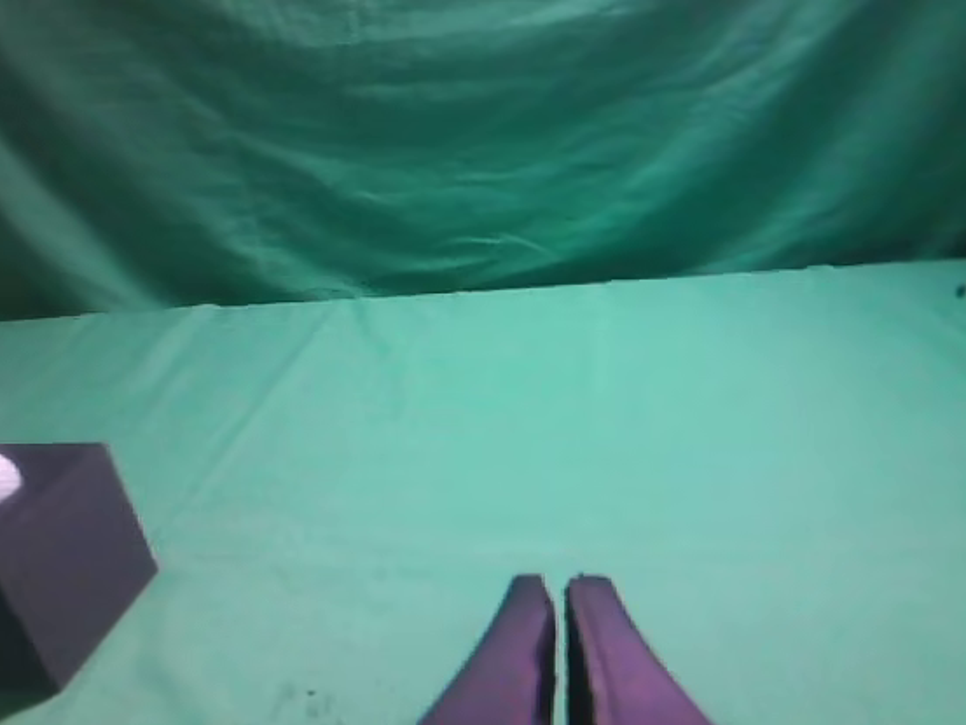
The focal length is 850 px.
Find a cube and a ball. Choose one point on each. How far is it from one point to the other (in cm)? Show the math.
Cube: at (60, 559), depth ≈ 37.7 cm
Ball: at (6, 476), depth ≈ 37.3 cm
Offset in the image plane ≈ 4.3 cm
Depth offset = 37.7 − 37.3 = 0.4 cm
Straight-line distance = √(offset in the image plane² + depth offset²) = √(4.3² + 0.4²) = 4.3 cm
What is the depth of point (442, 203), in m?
0.67
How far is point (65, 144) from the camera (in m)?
0.68
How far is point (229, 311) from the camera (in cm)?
73.1
